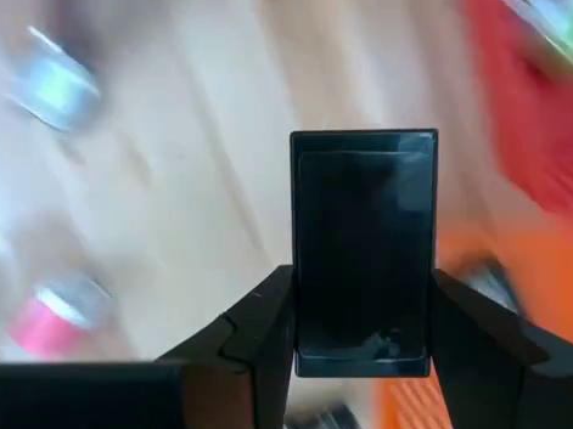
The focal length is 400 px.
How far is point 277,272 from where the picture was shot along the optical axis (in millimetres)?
102

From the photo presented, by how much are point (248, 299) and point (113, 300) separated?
0.589 feet

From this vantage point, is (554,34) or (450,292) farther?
(554,34)

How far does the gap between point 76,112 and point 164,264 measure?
0.092 meters

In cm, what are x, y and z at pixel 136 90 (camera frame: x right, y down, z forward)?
(-7.8, -6.5, 21.6)

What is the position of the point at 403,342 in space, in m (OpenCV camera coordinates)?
(0.029, 0.032, 0.095)

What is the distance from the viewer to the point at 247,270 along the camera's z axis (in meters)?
0.228

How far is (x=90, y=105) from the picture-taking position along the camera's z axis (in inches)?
8.61

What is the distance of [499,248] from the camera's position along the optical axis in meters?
0.216

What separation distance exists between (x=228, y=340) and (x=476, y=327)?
0.045m

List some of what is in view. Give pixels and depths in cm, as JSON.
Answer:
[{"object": "black rectangular block", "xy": [361, 241], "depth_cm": 9.3}]

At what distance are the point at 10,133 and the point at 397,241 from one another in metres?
0.223

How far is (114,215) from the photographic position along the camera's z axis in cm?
22.8

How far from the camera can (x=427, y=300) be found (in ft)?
0.304

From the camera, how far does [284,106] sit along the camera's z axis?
21.2cm

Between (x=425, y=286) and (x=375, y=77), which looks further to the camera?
(x=375, y=77)

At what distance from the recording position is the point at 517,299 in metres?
0.210

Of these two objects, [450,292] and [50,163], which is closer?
[450,292]
